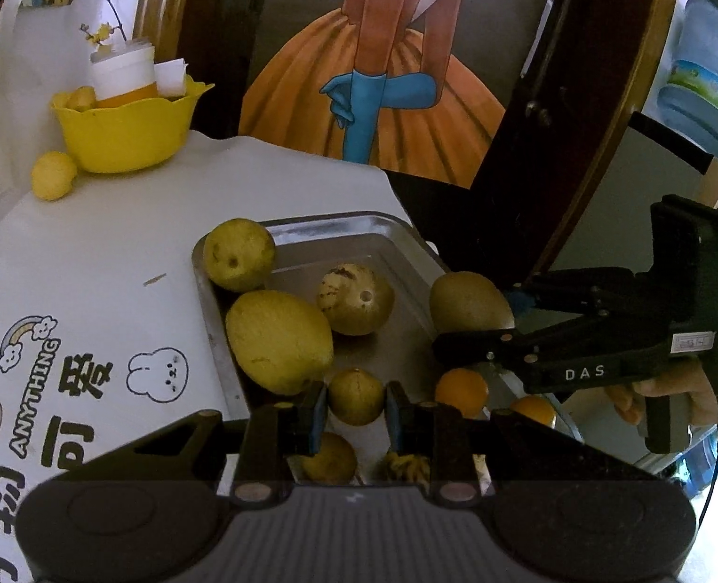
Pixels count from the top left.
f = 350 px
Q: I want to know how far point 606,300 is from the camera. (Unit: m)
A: about 0.18m
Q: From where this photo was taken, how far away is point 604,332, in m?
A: about 0.15m
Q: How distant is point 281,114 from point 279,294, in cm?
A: about 62cm
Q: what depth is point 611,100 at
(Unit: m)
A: about 0.52m
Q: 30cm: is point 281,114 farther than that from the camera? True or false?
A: true
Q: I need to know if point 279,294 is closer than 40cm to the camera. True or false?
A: true
